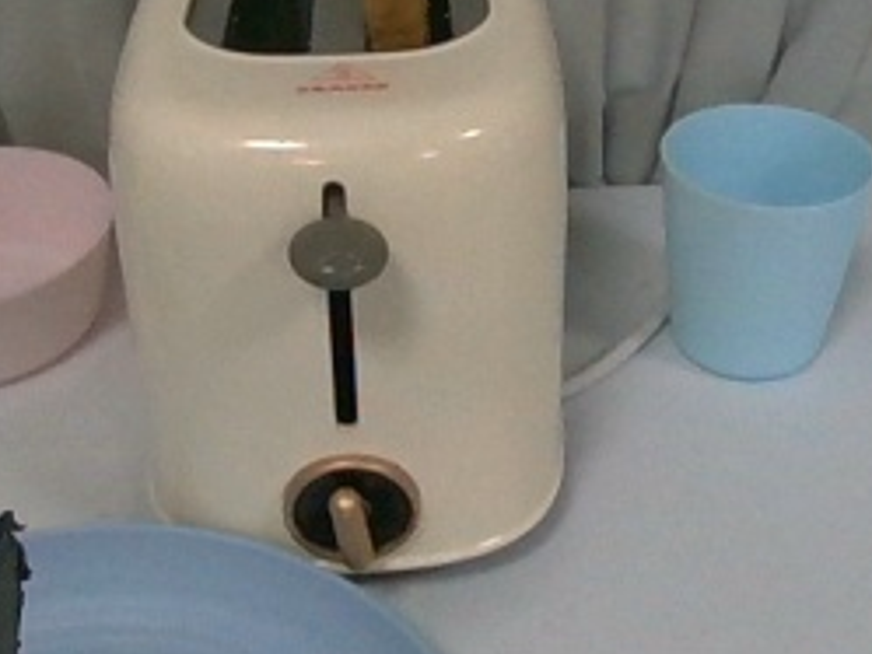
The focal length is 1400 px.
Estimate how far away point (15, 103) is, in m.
0.586
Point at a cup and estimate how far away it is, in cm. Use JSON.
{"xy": [796, 211], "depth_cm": 46.9}
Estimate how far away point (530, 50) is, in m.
0.393
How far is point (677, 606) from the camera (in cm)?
43.3
